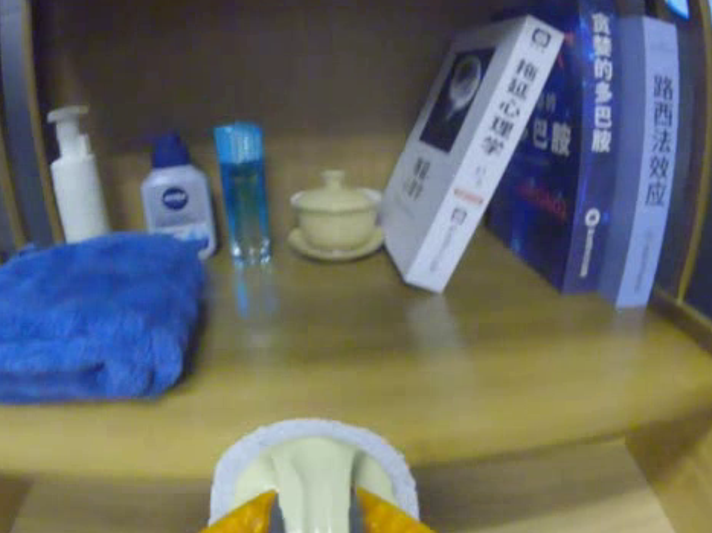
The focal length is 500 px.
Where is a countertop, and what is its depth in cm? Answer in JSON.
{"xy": [430, 378], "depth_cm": 27.8}
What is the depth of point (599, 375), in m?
0.266
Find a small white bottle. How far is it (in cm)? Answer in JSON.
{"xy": [177, 194], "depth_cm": 42.1}
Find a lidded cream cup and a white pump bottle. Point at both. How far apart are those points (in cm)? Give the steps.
Lidded cream cup: pixel (336, 213), depth ≈ 40.3 cm
White pump bottle: pixel (76, 178), depth ≈ 39.8 cm
Difference in the image plane ≈ 23.5 cm
Depth difference = 40.3 − 39.8 = 0.5 cm
Total distance = √(difference in the image plane² + depth difference²) = √(23.5² + 0.5²) = 23.5 cm
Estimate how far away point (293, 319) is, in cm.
35.0
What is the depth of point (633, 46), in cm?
24.8
